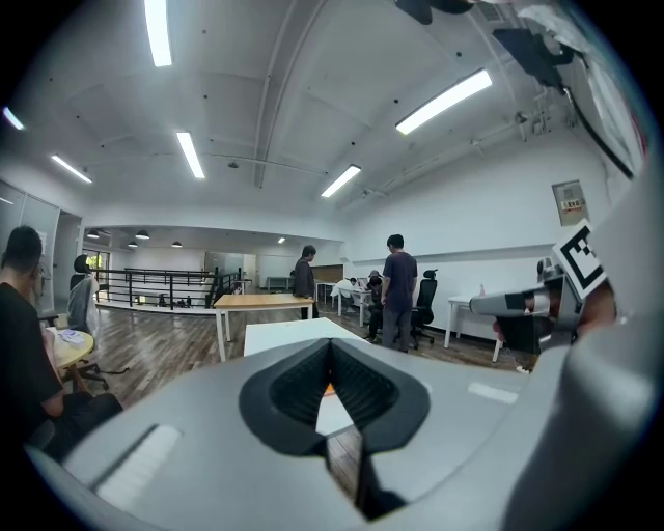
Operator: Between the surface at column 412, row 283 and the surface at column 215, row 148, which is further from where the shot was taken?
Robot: the surface at column 215, row 148
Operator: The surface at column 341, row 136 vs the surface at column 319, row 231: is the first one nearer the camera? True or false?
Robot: true
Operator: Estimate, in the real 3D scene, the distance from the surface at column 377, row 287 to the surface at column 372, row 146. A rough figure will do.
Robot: approx. 2.3 m
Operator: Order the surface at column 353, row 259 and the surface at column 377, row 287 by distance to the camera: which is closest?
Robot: the surface at column 377, row 287
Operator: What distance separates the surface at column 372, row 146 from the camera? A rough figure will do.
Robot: approx. 2.1 m
